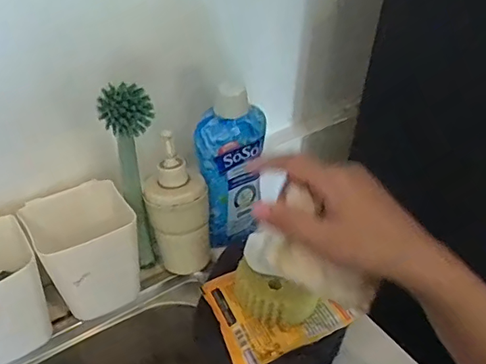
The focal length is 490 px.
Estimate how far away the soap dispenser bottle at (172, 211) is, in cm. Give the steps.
Edge pixels: (163, 131), (198, 272)
Real span parallel to the image plane ≈ 17.9 cm
Apparent span = √((198 - 163)² + (272 - 131)²) = 145 px
Depth = focal length × real span / apparent span = 490 × 17.9 / 145 = 60.5 cm
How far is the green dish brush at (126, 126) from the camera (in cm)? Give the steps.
Edge pixels: (105, 85), (155, 264)
Real span parallel to the image plane ≈ 21.6 cm
Apparent span = √((155 - 105)² + (264 - 85)²) = 186 px
Depth = focal length × real span / apparent span = 490 × 21.6 / 186 = 56.9 cm
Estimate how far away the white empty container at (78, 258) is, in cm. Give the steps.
Edge pixels: (63, 190), (120, 308)
Real span parallel to the image plane ≈ 15.7 cm
Apparent span = √((120 - 63)² + (308 - 190)²) = 131 px
Depth = focal length × real span / apparent span = 490 × 15.7 / 131 = 58.7 cm
